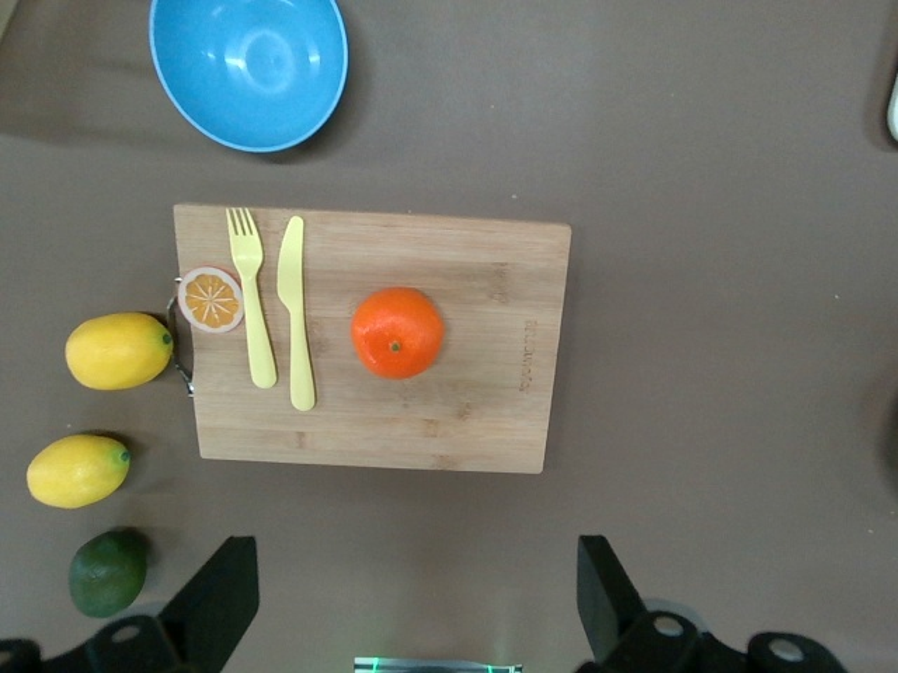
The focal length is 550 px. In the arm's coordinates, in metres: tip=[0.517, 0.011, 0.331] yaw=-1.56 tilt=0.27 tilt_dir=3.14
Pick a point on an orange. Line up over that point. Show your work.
Orange: pixel (397, 323)
Going straight down, the gripper lands at: (441, 284)
Error right in the image ≈ -0.033 m
Error up in the image ≈ -0.017 m
Image right, in the arm's axes = (cos(yaw), sin(yaw)) = (cos(-1.56), sin(-1.56)) = (0.011, -1.000)
Image up, in the arm's axes = (-sin(yaw), cos(yaw)) = (1.000, 0.011)
Move = error right × image right + error up × image up = -0.033 × (0.011, -1.000) + (-0.017) × (1.000, 0.011) = (-0.017, 0.033) m
New position = tip + move = (0.517, 0.011) + (-0.017, 0.033) = (0.500, 0.044) m
Length of the move = √((-0.017)² + 0.033²) = 0.037 m
Lined up before the move (within 0.02 m)? 0.037 ≥ 0.02, so no
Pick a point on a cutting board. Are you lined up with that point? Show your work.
Cutting board: pixel (472, 414)
Going straight down, the gripper lands at: (441, 284)
Error right in the image ≈ 0.025 m
Error up in the image ≈ -0.122 m
Image right, in the arm's axes = (cos(yaw), sin(yaw)) = (cos(-1.56), sin(-1.56)) = (0.011, -1.000)
Image up, in the arm's axes = (-sin(yaw), cos(yaw)) = (1.000, 0.011)
Move = error right × image right + error up × image up = 0.025 × (0.011, -1.000) + (-0.122) × (1.000, 0.011) = (-0.122, -0.026) m
New position = tip + move = (0.517, 0.011) + (-0.122, -0.026) = (0.395, -0.015) m
Length of the move = √((-0.122)² + (-0.026)²) = 0.125 m
Lined up (within 0.02 m)? 0.125 ≥ 0.02, so no
